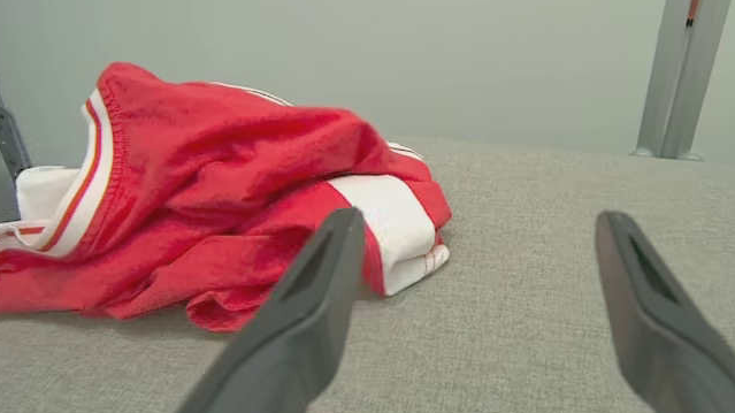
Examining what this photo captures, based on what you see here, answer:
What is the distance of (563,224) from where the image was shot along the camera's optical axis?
0.35 m

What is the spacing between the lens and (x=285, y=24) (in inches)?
30.98

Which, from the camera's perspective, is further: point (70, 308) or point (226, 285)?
point (70, 308)

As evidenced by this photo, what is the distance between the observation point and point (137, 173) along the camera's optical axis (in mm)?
312

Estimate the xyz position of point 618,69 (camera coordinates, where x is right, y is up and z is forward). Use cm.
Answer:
(33.1, 18.3, 69.8)

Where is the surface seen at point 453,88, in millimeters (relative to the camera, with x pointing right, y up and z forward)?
(120, 165, 769)

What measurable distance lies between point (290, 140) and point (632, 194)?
24.3cm

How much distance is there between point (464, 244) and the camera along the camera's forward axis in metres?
0.34

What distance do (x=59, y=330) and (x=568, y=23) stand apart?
24.89 inches

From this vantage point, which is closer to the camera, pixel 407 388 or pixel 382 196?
pixel 407 388

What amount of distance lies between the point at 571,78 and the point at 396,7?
0.25m

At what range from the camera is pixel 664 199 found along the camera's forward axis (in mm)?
371

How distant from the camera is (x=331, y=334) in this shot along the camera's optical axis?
8.8cm

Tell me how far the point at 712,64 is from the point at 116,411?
0.73 m

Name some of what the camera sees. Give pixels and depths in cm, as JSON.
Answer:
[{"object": "garment", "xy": [186, 194], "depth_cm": 29.9}]

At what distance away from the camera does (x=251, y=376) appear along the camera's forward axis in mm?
76

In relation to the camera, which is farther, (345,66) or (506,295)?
(345,66)

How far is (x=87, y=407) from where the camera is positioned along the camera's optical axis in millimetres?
268
